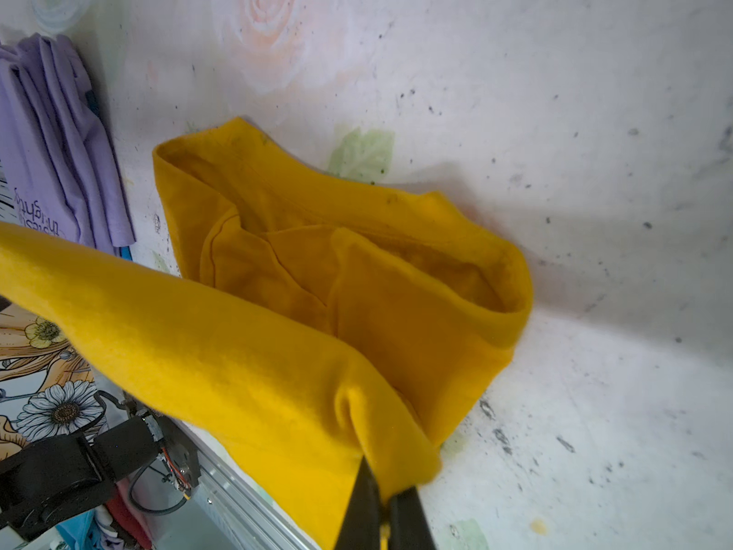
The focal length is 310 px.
Which is nearer to the camera, would you say: the lavender t-shirt seen at [52, 138] or the point at [592, 305]? Answer: The point at [592, 305]
The point at [397, 190] or the point at [56, 338]: which one is nearer the camera? Answer: The point at [397, 190]
Estimate the true distance between the point at [144, 153] and the lavender t-shirt seen at [52, 138]. Give it in centimeters. Answer: About 8.4 centimeters
What's the distance to the point at [517, 194] from the camera position? Give it in centimeters. Answer: About 11.3 centimeters
The point at [47, 453] closer than the point at [183, 408]? True or false? Answer: False
Work out how far the point at [397, 190] is from the point at [592, 305]. Give it in centimeters. Answer: About 8.8 centimeters
Tell me how far it is between the point at [47, 453] and the point at [517, 194]. Give it in centimeters. Answer: About 52.3 centimeters
